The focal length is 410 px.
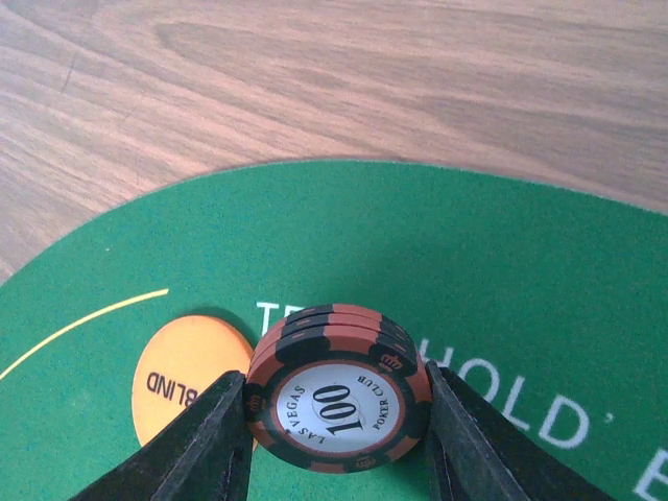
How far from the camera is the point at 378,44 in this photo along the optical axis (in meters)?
0.119

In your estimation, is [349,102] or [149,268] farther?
[149,268]

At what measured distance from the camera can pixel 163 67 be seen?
155 millimetres

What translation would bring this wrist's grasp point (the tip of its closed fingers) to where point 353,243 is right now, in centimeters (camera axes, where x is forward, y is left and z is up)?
(1.5, -0.4, 3.5)

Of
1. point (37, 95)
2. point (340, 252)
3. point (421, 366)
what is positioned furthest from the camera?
point (37, 95)

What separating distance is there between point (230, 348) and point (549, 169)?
9.7cm

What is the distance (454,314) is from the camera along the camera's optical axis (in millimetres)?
98

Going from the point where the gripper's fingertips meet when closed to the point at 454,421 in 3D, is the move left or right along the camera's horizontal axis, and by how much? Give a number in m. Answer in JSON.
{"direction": "right", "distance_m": 0.021}

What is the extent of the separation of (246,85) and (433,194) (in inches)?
3.00

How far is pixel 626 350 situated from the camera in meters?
0.083

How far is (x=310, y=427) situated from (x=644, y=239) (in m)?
0.081

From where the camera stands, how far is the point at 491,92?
10.4 cm

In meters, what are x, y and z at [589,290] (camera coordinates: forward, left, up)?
(0.087, -0.055, -0.008)

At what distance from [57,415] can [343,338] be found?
0.434ft

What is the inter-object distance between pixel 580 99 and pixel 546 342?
0.057 metres

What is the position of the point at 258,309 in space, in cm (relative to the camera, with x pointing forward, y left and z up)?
(12.0, 2.3, -1.7)

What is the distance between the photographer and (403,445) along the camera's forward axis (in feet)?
0.289

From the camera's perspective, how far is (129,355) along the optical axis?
13.8 cm

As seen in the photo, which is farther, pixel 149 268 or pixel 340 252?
pixel 149 268

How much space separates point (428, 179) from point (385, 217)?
0.015 m

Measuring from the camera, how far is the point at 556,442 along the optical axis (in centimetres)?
8.6

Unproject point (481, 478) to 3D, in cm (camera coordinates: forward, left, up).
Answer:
(6.2, -2.2, -3.5)

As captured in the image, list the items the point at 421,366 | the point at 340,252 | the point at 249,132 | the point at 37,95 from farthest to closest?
the point at 37,95
the point at 249,132
the point at 340,252
the point at 421,366

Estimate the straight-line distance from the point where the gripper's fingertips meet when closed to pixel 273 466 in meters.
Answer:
0.034

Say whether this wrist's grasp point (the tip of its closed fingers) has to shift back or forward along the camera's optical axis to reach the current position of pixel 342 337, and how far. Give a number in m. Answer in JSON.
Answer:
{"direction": "back", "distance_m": 0.018}

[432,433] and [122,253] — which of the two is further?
[122,253]

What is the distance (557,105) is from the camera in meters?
0.097
